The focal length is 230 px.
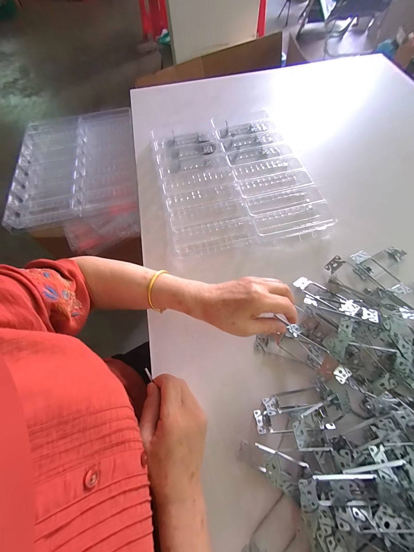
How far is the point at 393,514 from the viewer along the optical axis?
0.868 ft

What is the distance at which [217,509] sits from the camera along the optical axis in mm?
298

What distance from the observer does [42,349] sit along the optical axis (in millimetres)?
234

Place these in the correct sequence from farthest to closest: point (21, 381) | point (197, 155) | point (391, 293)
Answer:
1. point (197, 155)
2. point (391, 293)
3. point (21, 381)

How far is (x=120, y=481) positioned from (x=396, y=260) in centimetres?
55.1

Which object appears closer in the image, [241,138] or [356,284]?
[356,284]

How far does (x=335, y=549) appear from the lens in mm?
254

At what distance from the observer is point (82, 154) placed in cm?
66.9

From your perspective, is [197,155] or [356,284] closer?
[356,284]

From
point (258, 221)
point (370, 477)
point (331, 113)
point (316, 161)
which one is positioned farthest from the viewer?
point (316, 161)

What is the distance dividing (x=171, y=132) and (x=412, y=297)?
67.9cm

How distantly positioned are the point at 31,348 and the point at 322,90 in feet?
3.450

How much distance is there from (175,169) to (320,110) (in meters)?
0.620

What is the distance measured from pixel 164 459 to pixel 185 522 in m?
0.063

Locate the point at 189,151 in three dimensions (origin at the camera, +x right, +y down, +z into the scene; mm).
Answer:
(-47, -332, 601)

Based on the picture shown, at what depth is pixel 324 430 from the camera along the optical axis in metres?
0.310

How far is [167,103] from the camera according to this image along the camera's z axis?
696 millimetres

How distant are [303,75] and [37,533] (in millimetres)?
1140

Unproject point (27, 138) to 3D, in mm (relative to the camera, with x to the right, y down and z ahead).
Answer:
(-566, -434, 712)

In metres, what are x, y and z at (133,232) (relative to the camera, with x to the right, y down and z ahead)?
(-0.257, -0.155, 0.793)

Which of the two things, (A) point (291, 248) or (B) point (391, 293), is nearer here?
(B) point (391, 293)

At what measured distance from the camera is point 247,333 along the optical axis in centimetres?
31.1

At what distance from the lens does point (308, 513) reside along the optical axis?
27.1 cm
